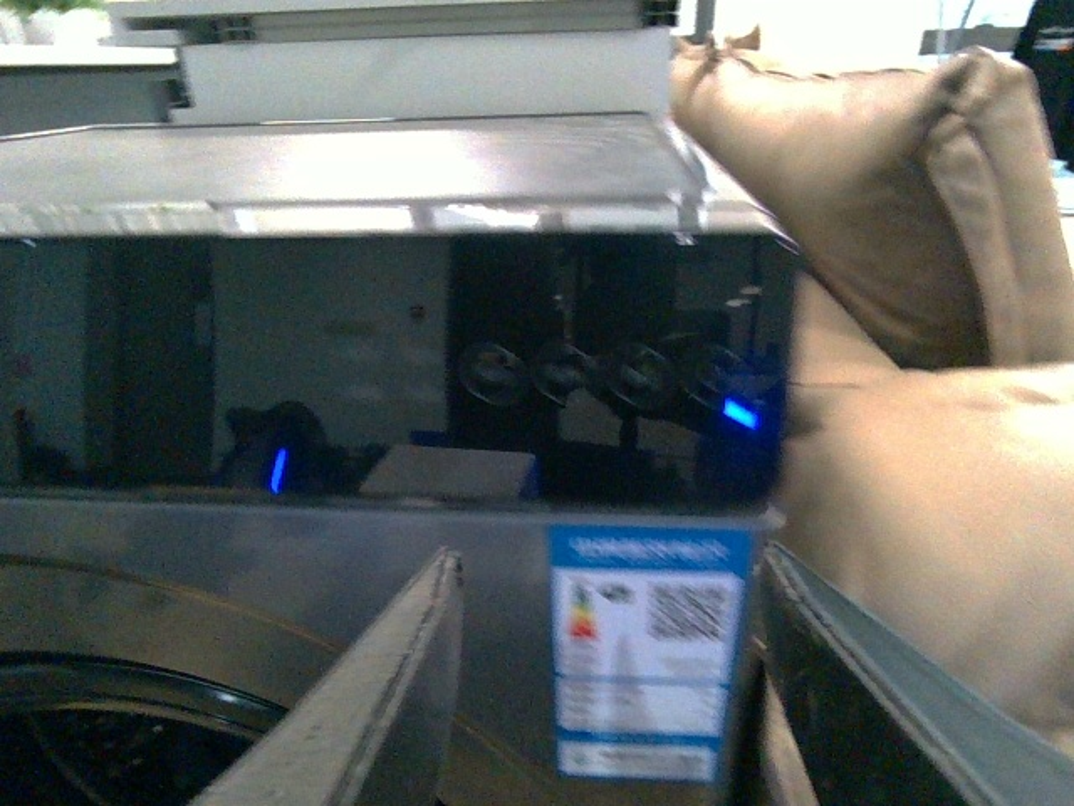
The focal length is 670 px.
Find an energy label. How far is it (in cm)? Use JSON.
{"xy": [646, 672], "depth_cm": 25.3}
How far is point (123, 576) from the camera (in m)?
0.262
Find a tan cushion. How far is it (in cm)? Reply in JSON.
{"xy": [907, 336], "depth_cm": 57.0}
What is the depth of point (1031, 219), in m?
0.481
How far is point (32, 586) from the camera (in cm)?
27.0
